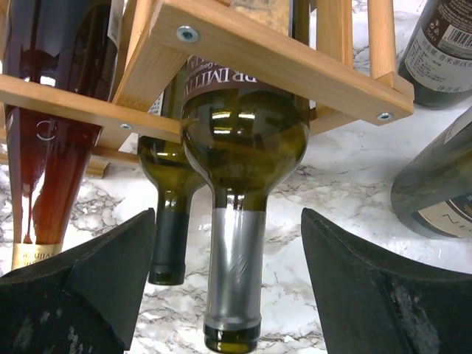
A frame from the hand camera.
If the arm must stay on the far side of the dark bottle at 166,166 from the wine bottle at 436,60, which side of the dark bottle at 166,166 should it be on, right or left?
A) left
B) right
A
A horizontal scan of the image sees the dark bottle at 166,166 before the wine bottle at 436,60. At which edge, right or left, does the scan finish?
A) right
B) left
A
